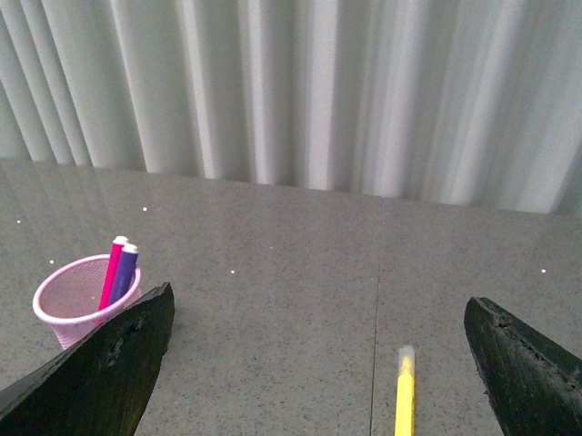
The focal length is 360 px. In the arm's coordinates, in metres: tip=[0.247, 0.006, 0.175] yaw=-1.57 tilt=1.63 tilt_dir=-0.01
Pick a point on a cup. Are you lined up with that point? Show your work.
Cup: pixel (77, 298)
Going straight down, the gripper lands: below the image
Offset right in the image: about -0.219 m
Offset up in the image: about 0.197 m
Image right, in the arm's axes = (cos(yaw), sin(yaw)) = (cos(-1.57), sin(-1.57)) = (0.001, -1.000)
Image up, in the arm's axes = (-sin(yaw), cos(yaw)) = (1.000, 0.001)
Move = offset right * image right + offset up * image up = -0.219 * (0.001, -1.000) + 0.197 * (1.000, 0.001) = (0.197, 0.219) m
New position = tip + move = (0.247, 0.006) + (0.197, 0.219) = (0.444, 0.225) m
Length of the move = sqrt(0.197^2 + 0.219^2) = 0.295 m
Lined up (within 0.02 m)? 0.295 >= 0.02, so no
